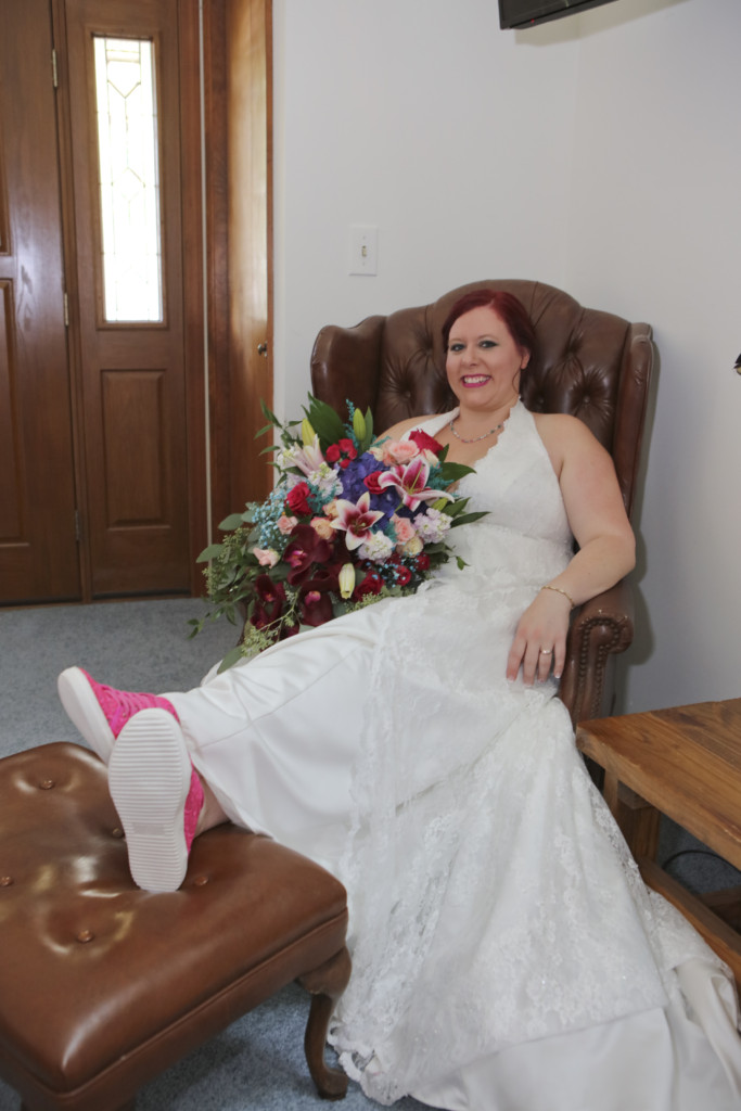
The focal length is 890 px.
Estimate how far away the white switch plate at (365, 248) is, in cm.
260.2
